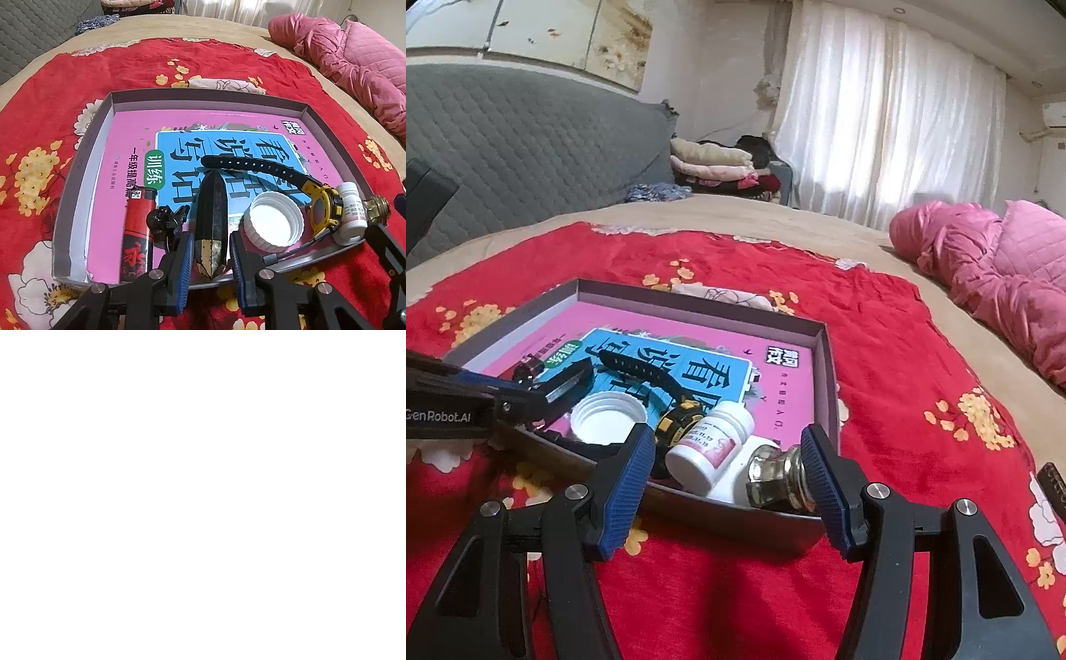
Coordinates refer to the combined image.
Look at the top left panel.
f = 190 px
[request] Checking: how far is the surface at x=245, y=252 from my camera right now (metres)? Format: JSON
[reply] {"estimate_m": 0.089}
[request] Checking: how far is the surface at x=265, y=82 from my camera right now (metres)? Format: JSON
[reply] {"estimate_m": 0.377}
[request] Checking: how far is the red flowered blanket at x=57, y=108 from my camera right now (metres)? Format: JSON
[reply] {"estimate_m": 0.233}
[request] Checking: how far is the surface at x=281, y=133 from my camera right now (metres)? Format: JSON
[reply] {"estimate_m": 0.250}
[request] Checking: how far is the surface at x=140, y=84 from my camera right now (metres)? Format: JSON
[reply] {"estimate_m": 0.279}
